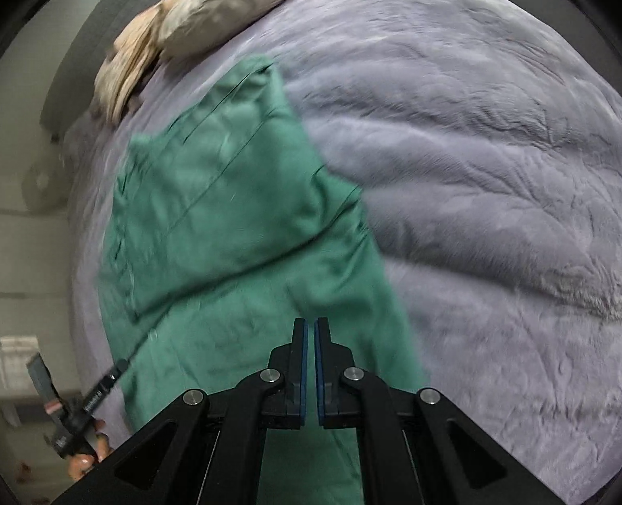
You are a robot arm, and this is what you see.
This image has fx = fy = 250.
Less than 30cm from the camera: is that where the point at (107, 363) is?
no

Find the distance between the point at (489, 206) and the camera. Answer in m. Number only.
0.107

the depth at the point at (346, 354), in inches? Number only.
3.4

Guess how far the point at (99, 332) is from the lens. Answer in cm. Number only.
40.1

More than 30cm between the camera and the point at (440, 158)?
no

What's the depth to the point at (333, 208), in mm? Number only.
142

